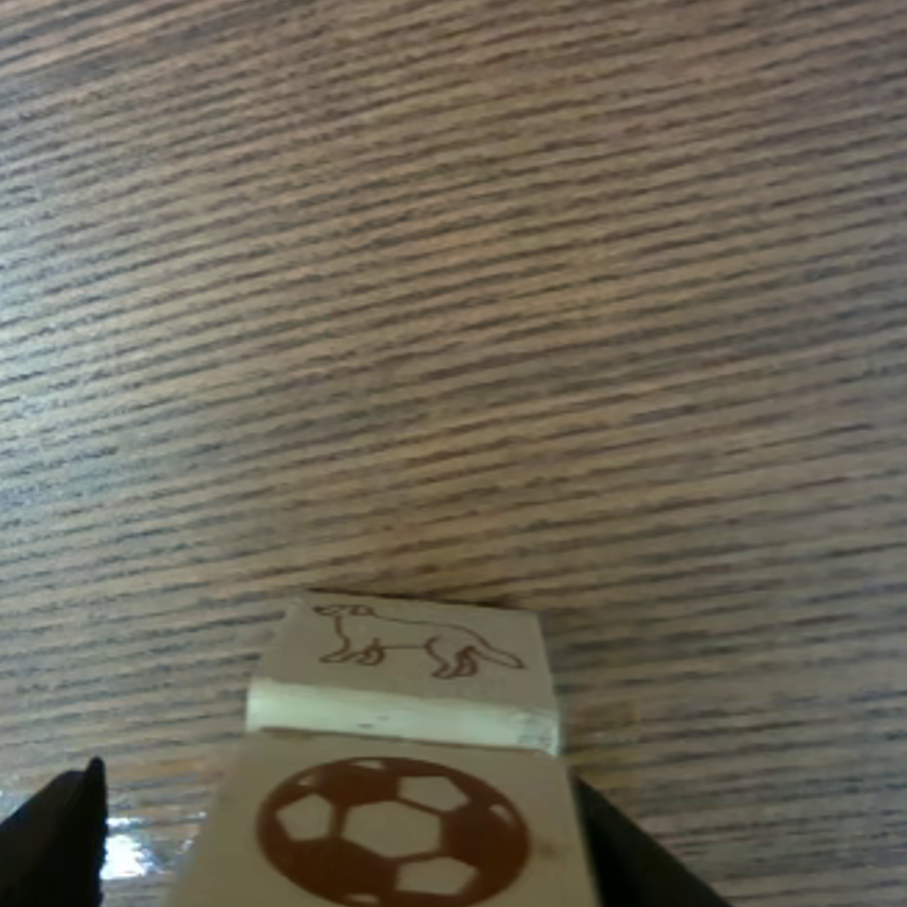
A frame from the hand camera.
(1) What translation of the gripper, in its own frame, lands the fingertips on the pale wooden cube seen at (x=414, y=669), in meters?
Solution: right: 0.010 / up: 0.015 / forward: 0.006
